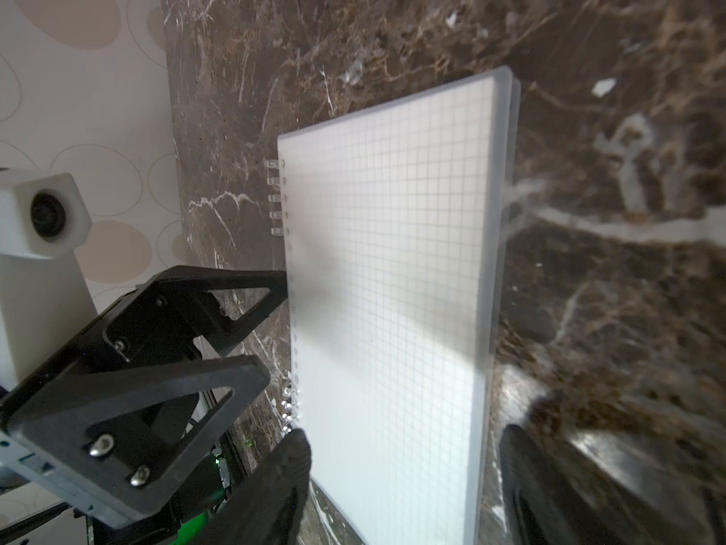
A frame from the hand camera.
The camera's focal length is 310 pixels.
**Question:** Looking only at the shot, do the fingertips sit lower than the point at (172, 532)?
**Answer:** No.

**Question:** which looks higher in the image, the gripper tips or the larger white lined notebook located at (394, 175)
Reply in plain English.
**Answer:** In the image, the larger white lined notebook located at (394, 175) appears higher than the gripper tips.

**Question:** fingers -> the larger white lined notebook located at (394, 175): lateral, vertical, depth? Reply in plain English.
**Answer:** Shift 5mm left, 64mm up and 66mm forward.

